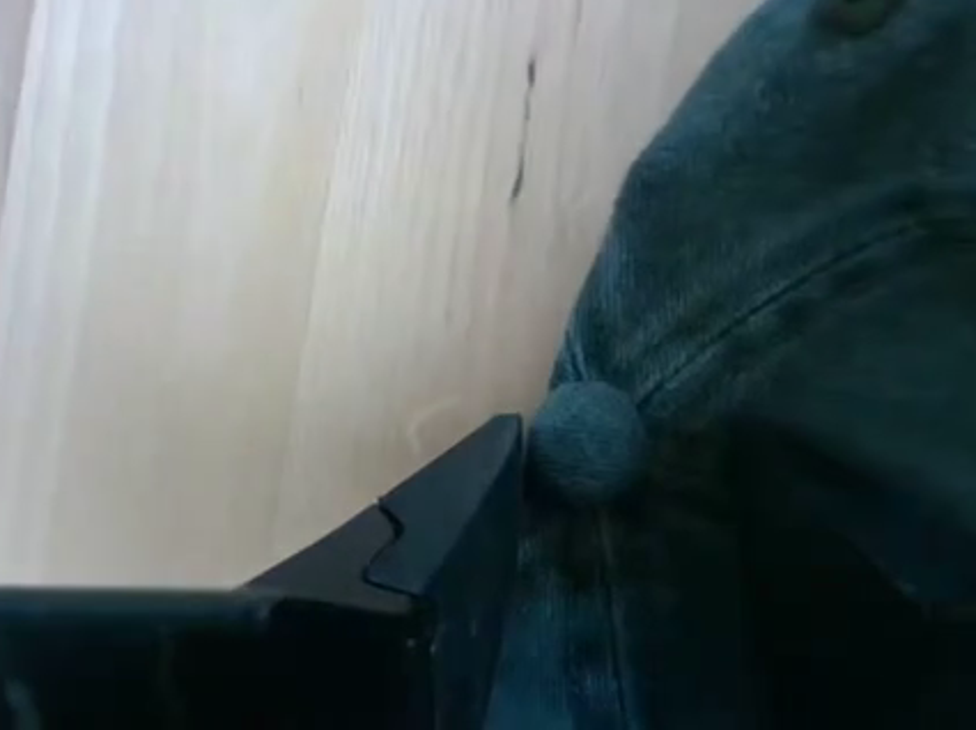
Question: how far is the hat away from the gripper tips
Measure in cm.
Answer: ~4.3 centimetres

